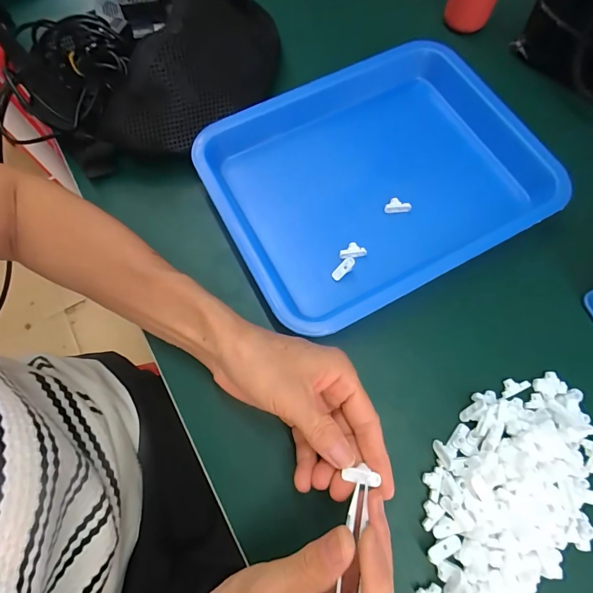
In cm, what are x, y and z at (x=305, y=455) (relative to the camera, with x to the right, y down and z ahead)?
(0.6, 10.6, 24.0)

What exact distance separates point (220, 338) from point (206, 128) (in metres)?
0.209

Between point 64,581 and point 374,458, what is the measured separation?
0.879ft

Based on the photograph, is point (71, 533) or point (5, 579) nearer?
point (5, 579)

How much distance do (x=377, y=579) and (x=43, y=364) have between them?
0.371m

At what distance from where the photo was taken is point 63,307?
108.0cm

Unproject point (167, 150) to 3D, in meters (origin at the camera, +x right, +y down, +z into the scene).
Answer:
(-0.116, -0.132, 0.324)

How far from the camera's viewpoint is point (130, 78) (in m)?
0.297

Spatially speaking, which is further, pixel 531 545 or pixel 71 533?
pixel 71 533

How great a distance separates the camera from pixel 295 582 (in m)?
0.184

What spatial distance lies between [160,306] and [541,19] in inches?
18.53

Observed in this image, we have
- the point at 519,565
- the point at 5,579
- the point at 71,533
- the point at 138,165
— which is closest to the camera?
the point at 5,579

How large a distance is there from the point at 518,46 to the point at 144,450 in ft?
2.055

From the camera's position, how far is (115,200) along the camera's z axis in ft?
1.135

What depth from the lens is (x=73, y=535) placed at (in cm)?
28.1

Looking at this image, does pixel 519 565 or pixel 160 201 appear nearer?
pixel 519 565

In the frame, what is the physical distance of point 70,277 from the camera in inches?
10.56

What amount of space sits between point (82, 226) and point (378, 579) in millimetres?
290

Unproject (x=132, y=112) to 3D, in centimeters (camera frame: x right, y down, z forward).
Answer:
(-14.4, -16.1, 31.4)

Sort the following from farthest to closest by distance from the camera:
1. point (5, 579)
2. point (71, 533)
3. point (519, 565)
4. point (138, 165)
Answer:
point (138, 165), point (71, 533), point (519, 565), point (5, 579)

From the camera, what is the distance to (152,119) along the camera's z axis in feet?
1.050

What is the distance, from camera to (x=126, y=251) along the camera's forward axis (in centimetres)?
26.5

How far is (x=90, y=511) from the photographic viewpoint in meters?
0.284
